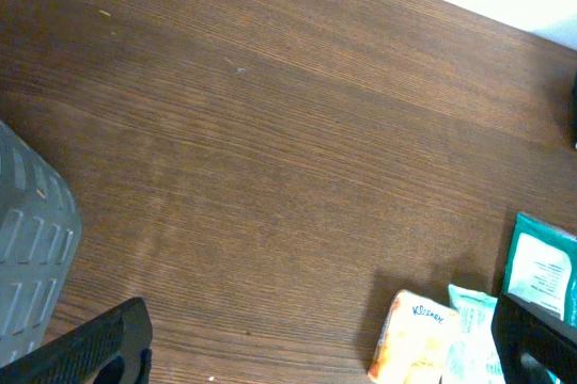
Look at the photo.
Seen from the camera, would moving leftward make the gripper's sideways miss of the light green packet seen at x=565, y=275 worse?
Yes
If I nudge the light green packet seen at x=565, y=275 horizontally to decrease its separation from the gripper, does it move right or left?
Left
